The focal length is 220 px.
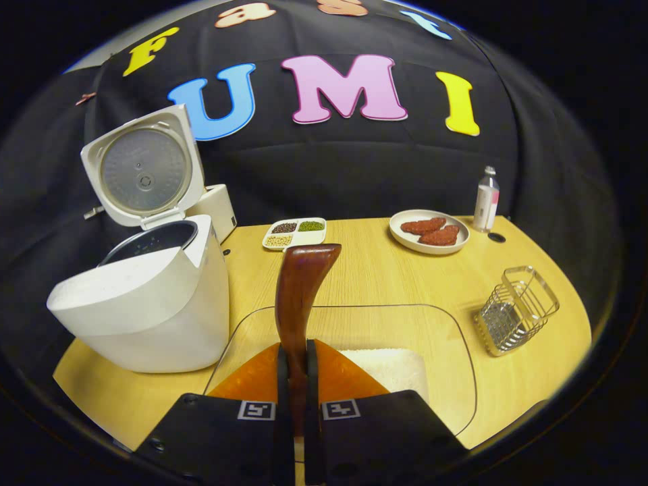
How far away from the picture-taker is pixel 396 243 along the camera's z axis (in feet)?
1.564

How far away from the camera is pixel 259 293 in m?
0.363

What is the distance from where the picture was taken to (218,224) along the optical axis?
0.535 metres

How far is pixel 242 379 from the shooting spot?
81mm

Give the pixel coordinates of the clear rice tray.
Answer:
(464, 378)

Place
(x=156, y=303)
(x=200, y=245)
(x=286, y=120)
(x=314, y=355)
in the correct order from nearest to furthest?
(x=314, y=355), (x=156, y=303), (x=200, y=245), (x=286, y=120)

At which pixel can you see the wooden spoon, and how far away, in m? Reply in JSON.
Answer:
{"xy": [300, 290], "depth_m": 0.100}

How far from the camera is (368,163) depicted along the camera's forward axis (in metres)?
0.624

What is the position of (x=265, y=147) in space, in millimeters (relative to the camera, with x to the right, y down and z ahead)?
(-173, -341, 597)

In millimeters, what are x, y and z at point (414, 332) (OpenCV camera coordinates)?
(130, 137, 256)

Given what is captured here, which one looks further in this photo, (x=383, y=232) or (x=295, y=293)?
(x=383, y=232)

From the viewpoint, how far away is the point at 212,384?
7.38 inches

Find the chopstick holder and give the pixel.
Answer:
(516, 309)

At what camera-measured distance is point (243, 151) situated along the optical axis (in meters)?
0.602

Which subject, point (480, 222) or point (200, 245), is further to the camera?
point (480, 222)

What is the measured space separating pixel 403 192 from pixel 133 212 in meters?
0.754

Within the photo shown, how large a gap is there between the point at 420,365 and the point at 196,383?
27.8cm

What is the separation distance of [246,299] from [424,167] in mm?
668

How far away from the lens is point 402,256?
427mm

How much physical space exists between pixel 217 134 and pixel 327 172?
0.389 metres
